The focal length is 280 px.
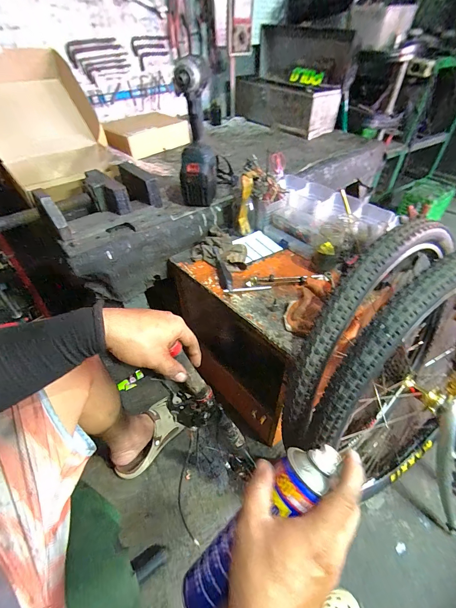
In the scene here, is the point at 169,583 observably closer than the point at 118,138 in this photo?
Yes

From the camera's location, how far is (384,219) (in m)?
0.732

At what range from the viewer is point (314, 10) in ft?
4.013

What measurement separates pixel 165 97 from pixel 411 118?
1.316 metres

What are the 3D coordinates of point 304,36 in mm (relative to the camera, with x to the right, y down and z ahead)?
(344, -1174, 1356)

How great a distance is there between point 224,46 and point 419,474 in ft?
5.753

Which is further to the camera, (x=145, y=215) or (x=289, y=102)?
(x=289, y=102)

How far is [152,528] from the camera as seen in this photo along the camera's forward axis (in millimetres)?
703

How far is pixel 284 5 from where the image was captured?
1.368 metres

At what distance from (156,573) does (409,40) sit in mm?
1945

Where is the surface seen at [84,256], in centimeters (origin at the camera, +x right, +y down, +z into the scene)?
(-31.3, -9.9, 64.9)

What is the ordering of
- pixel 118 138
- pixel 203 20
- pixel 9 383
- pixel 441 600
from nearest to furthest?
pixel 9 383
pixel 441 600
pixel 118 138
pixel 203 20

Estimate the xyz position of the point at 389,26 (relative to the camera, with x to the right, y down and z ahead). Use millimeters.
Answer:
(604, -1018, 1122)

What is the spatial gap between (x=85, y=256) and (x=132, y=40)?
0.931 m

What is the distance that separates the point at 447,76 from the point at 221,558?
2.582m

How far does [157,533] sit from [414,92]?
2218 millimetres

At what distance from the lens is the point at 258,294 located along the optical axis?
0.647 metres

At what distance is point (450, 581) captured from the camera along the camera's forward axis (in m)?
0.600

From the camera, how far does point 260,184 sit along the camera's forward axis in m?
0.760

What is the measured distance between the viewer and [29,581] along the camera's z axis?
311 mm

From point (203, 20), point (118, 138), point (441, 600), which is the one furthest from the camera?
point (203, 20)

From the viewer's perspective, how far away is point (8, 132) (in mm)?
951
